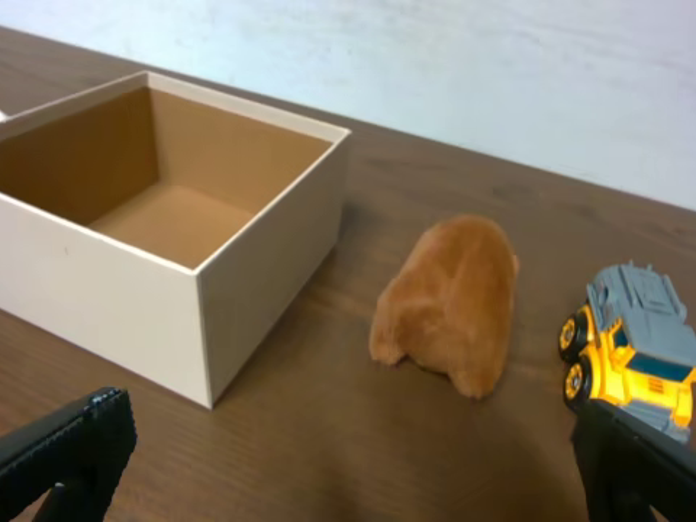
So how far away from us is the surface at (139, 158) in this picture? About 39.8 cm.
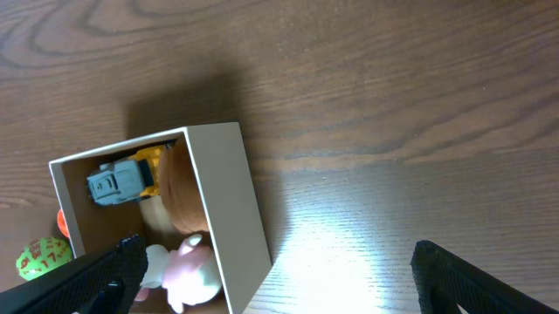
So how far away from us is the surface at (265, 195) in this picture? About 34.1 cm.
